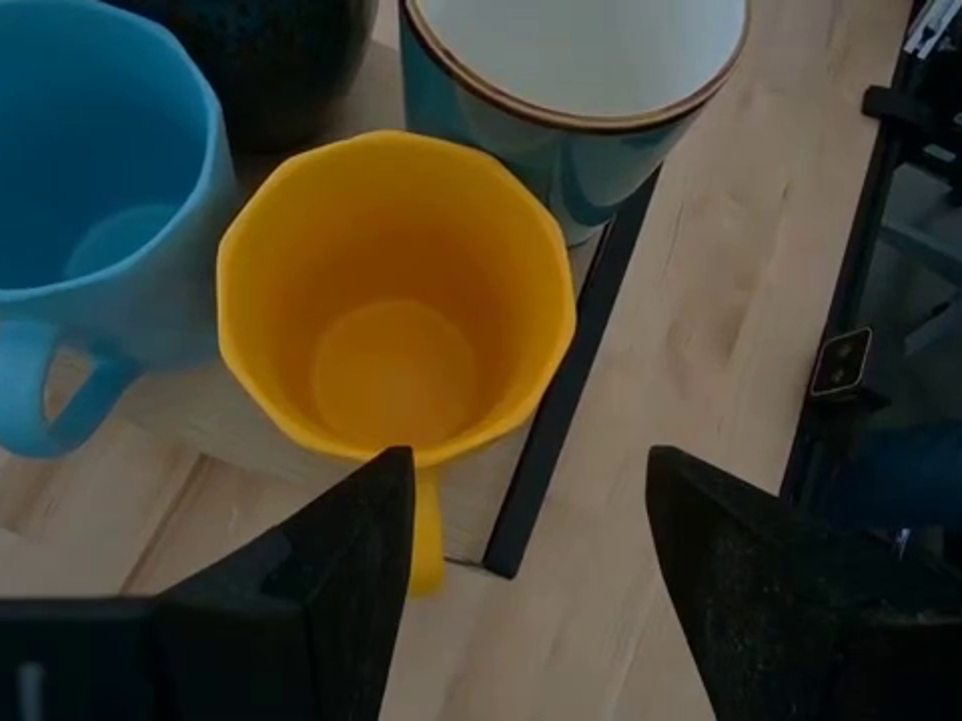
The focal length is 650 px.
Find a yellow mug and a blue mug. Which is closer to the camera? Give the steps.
Yellow mug: at (397, 317), depth: about 23.9 cm
Blue mug: at (566, 83), depth: about 15.8 cm
Comparison: 15.8 < 23.9
Closer to the camera: blue mug
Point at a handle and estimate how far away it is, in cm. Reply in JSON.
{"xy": [27, 339], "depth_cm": 15.4}
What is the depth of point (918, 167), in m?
0.769
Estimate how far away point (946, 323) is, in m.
1.440
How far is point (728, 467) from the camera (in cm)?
42.8
